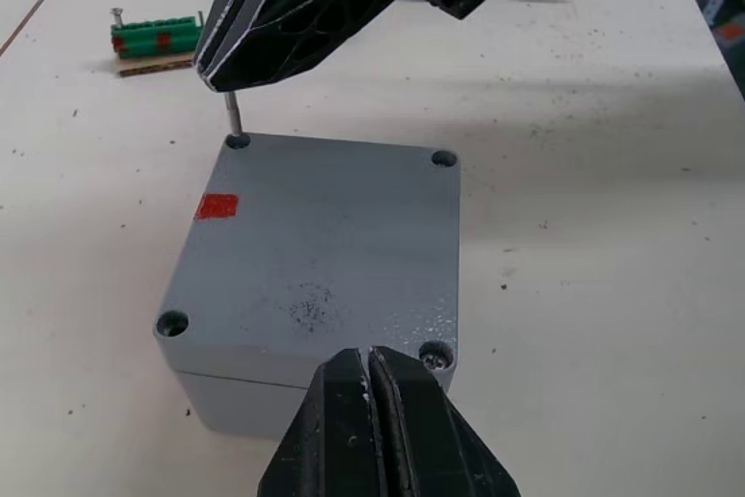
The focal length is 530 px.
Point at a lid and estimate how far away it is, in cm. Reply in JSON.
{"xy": [314, 257], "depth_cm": 13.4}
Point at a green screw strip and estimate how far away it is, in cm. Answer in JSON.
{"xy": [160, 35], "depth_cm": 26.9}
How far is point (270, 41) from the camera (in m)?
0.14
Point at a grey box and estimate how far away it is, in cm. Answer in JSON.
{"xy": [240, 406], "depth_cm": 14.5}
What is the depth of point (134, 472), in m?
0.17
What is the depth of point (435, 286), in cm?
12.7
